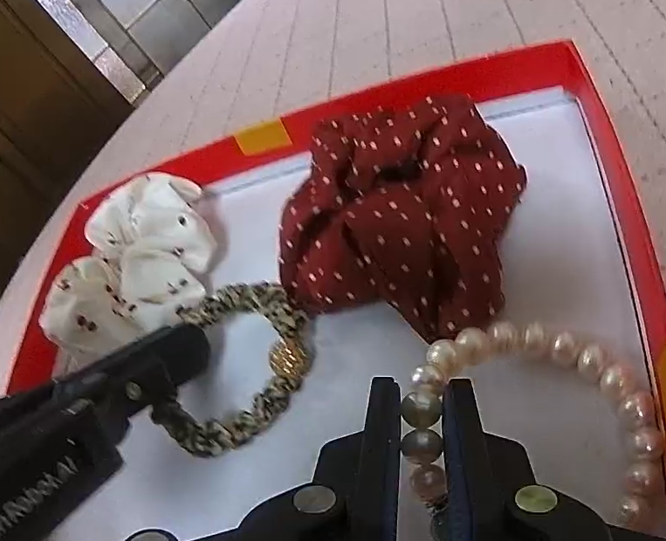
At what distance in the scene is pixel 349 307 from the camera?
179 millimetres

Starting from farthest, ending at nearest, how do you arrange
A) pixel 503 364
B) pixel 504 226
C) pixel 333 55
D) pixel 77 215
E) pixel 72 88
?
pixel 72 88 → pixel 333 55 → pixel 77 215 → pixel 504 226 → pixel 503 364

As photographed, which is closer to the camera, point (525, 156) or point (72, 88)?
point (525, 156)

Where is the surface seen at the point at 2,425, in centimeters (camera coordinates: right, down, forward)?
(-11.5, 5.2, 15.2)

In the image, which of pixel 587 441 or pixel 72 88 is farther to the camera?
pixel 72 88

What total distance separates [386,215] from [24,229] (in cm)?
72.7

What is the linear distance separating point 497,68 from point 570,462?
0.462ft

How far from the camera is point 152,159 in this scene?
1.110ft

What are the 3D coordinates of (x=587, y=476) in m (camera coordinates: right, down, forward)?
(0.062, 0.053, 0.116)

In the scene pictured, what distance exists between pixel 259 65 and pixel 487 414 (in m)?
0.282

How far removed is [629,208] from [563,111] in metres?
0.068

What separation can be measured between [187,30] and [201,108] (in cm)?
52.0

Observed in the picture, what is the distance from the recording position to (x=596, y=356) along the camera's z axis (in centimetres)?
12.6

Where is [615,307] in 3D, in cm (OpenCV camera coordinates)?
(7.9, 1.1, 13.6)

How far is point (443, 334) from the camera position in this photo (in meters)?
0.150

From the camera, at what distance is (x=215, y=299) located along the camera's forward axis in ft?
0.670

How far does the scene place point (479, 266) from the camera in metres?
0.143

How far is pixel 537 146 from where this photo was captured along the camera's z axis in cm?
18.0

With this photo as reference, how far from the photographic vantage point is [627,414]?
4.54 inches

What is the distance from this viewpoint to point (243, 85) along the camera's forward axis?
333 mm

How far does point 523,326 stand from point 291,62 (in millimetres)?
241

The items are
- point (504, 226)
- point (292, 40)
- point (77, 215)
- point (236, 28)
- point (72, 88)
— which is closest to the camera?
point (504, 226)

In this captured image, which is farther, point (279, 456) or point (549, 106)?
point (549, 106)
